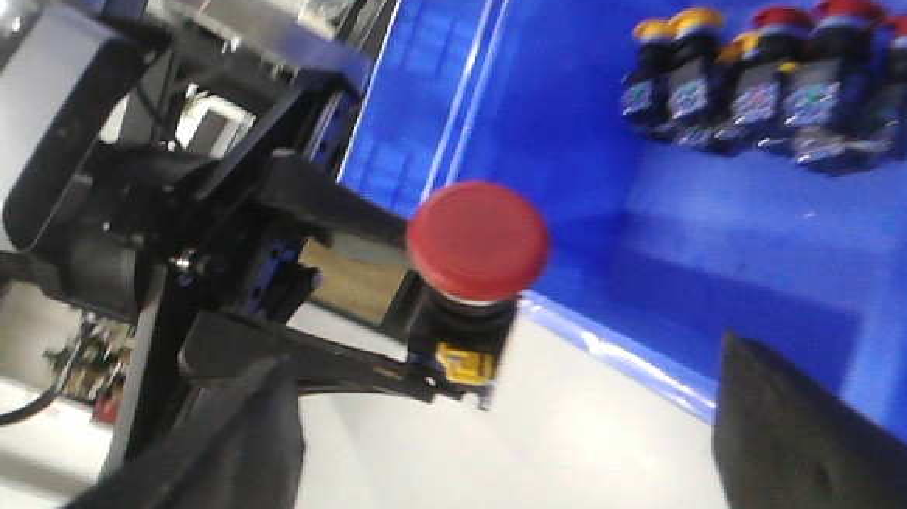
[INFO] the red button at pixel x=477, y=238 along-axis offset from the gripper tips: 89 mm
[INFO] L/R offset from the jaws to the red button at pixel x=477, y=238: left by 8 mm
